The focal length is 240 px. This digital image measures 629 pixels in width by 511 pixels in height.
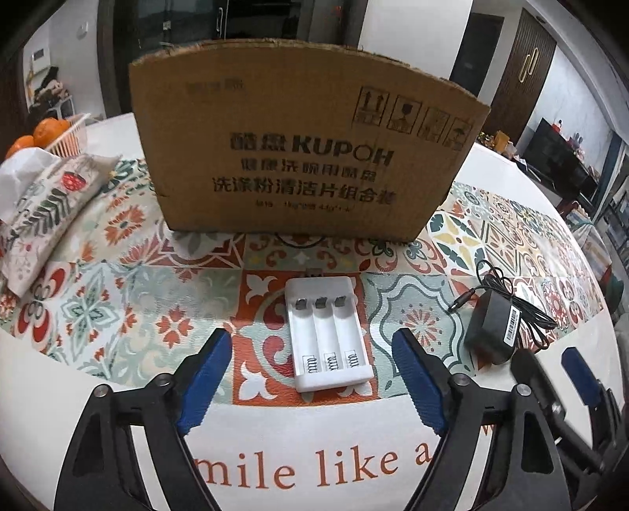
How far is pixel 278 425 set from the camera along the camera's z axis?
11.9cm

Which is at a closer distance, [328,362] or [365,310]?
[328,362]

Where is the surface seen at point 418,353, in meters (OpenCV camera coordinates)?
(0.043, 0.035, 0.088)

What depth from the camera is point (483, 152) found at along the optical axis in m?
0.501

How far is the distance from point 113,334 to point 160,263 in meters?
0.071

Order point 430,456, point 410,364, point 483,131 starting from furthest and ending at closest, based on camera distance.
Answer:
point 483,131
point 430,456
point 410,364

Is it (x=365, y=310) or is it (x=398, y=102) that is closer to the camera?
(x=398, y=102)

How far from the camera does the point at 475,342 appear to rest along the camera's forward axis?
14.9cm

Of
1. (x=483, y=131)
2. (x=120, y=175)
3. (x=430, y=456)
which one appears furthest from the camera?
(x=483, y=131)

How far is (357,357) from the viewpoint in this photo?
0.141m

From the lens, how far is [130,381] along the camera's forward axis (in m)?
0.114

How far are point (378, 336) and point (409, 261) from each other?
82 mm

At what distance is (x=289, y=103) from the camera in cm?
10.9

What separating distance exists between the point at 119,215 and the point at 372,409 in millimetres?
292

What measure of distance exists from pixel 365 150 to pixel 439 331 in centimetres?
14.6

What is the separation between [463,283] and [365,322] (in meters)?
0.119

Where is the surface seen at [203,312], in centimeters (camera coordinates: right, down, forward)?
(-7.5, 3.2, 15.4)

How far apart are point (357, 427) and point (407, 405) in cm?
3.7

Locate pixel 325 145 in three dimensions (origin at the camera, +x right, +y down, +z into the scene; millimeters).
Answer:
(8, -73, 133)

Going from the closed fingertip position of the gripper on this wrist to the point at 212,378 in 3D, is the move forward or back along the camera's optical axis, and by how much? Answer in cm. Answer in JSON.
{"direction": "back", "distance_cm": 4.4}

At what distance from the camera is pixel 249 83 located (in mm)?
96

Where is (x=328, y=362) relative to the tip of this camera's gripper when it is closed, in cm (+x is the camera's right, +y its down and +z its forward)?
(1.0, 2.2, 0.6)

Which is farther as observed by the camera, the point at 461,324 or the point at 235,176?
the point at 461,324

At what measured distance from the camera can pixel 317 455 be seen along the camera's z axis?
0.111 meters

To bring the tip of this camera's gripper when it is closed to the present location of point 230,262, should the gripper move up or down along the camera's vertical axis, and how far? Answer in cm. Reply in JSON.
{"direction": "up", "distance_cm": 3.9}

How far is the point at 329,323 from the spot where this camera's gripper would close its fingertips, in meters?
0.027

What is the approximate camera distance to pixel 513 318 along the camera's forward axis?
0.146 m
